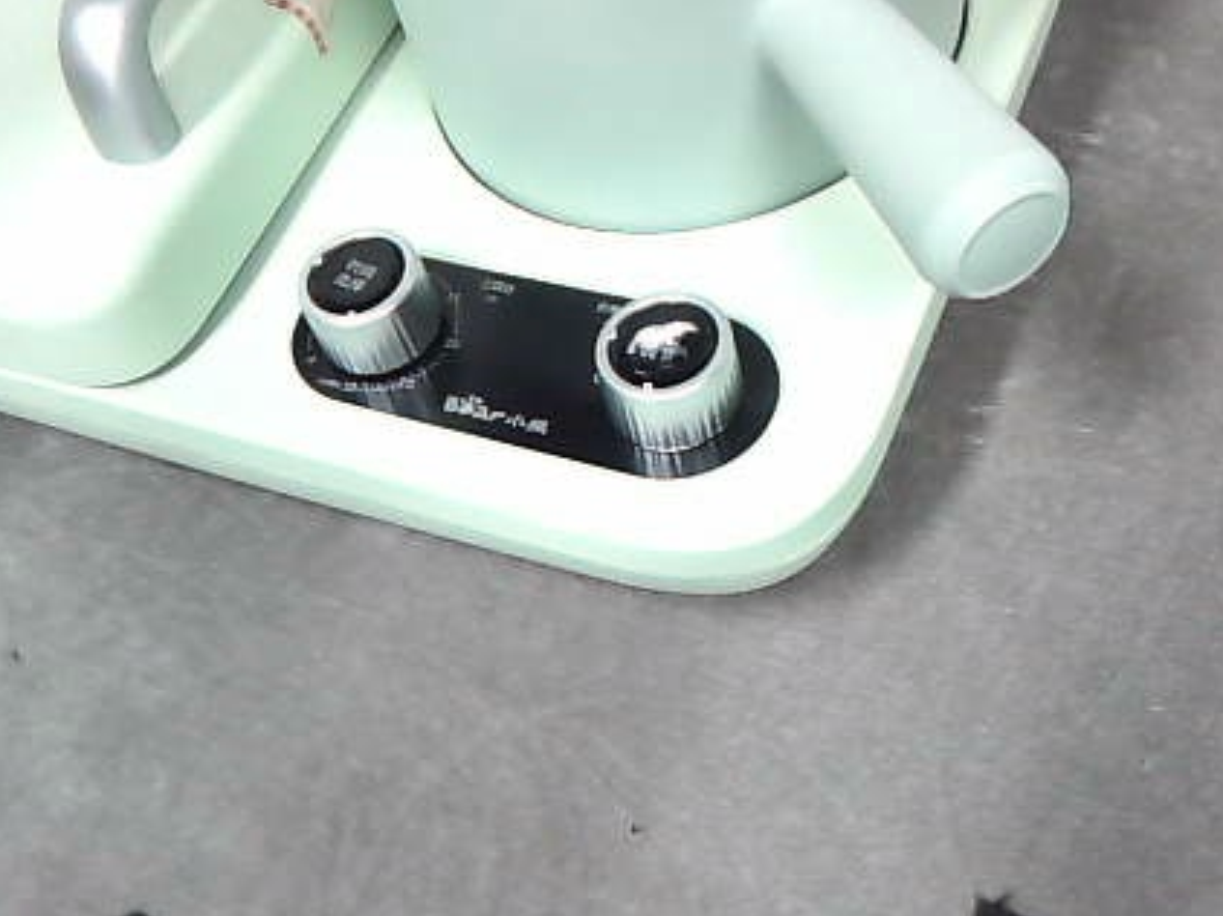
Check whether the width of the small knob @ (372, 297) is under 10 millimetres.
No.

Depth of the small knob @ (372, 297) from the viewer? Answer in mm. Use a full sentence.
Measured from the camera, the small knob @ (372, 297) is 332 millimetres away.

